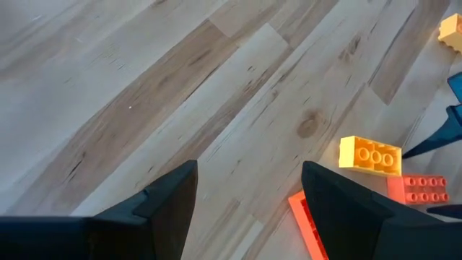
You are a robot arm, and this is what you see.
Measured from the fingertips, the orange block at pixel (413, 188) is 23.5 centimetres away.
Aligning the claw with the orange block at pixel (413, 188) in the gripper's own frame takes 18.4 centimetres right and 8.7 centimetres down.
